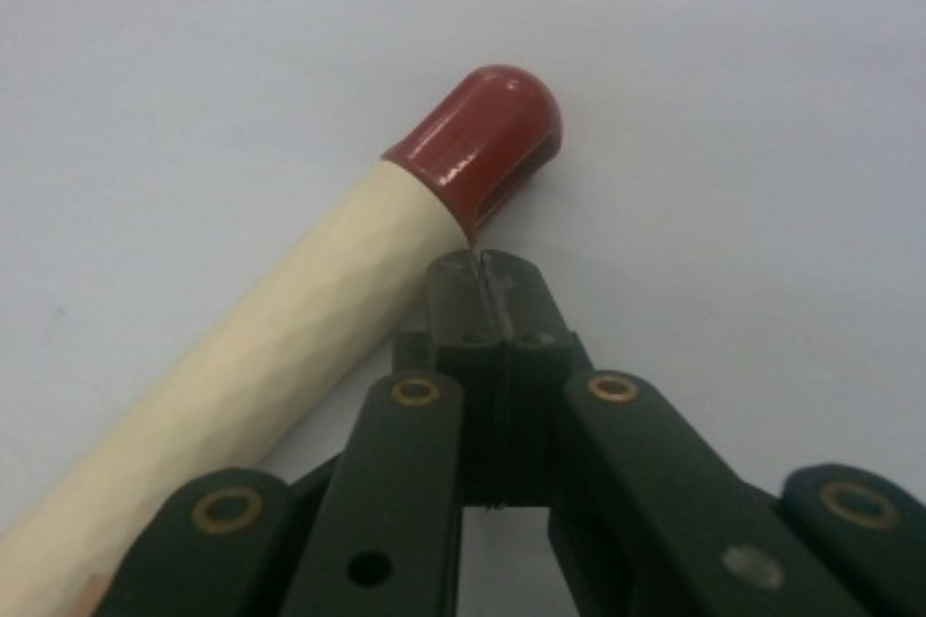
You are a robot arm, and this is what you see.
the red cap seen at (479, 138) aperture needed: 3.0 centimetres.
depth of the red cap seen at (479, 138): 11.0 centimetres.
